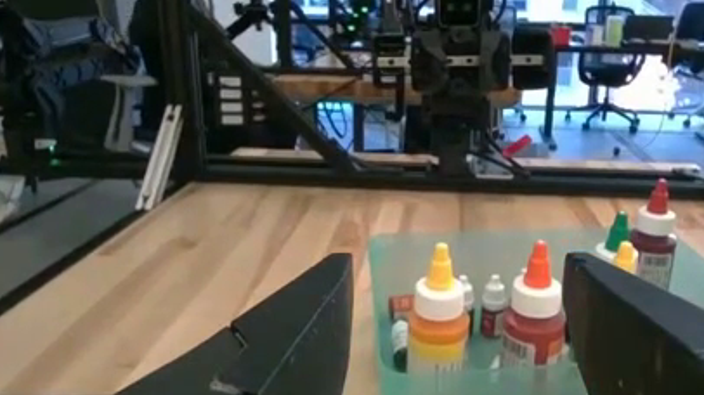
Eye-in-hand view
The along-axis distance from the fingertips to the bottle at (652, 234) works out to 29 centimetres.
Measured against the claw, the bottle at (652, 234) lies right.
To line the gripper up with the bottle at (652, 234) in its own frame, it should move 17 centimetres right and 13 centimetres down.
